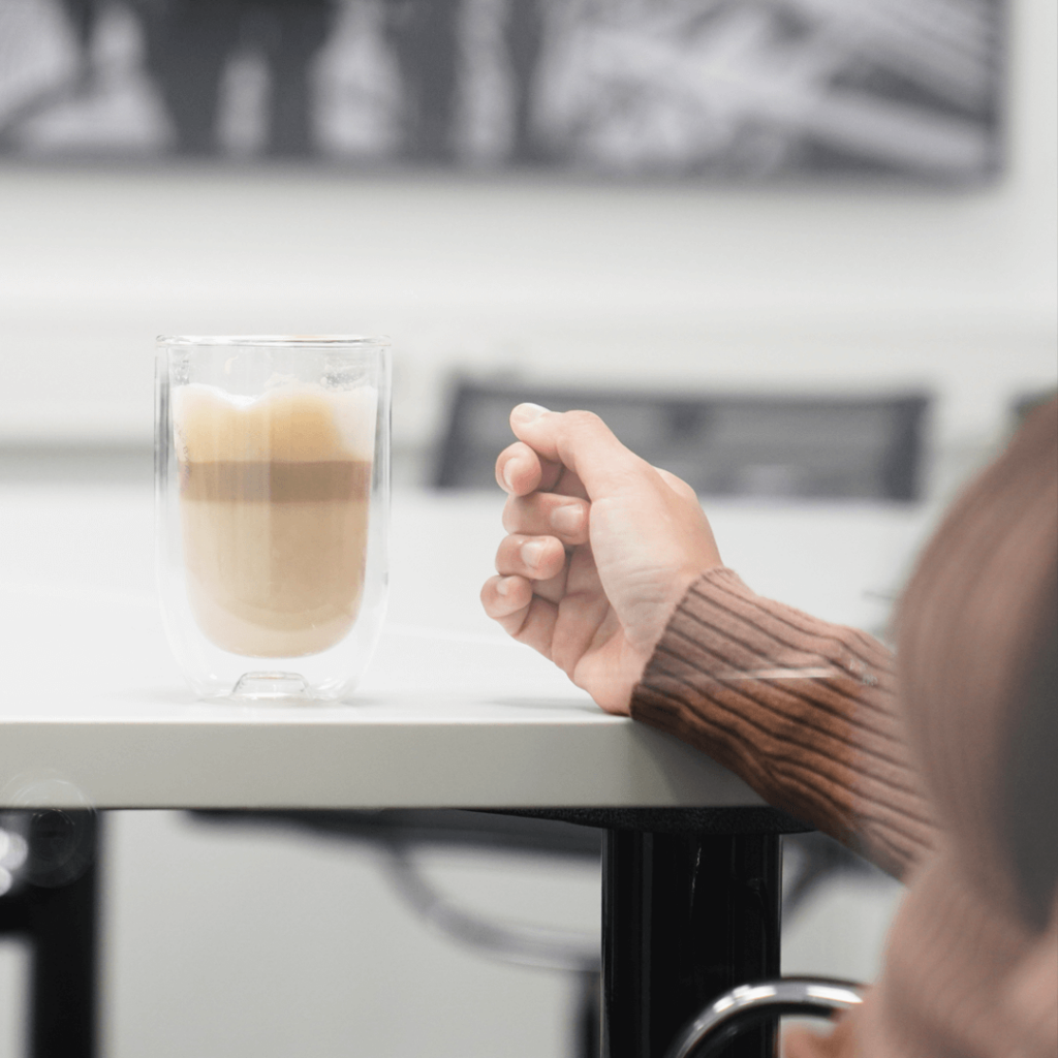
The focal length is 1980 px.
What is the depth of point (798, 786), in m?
0.625
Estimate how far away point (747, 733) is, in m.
0.624
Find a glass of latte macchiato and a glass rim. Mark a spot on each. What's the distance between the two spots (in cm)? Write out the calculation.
Glass of latte macchiato: at (273, 510), depth ~ 66.7 cm
Glass rim: at (271, 341), depth ~ 67.6 cm
Gap across the image ~ 5.8 cm
Depth gap = 67.6 - 66.7 = 0.9 cm
Total distance = sqrt(gap across the image**2 + depth gap**2) = sqrt(5.8**2 + 0.9**2) = 5.9 cm
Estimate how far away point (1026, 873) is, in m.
0.508
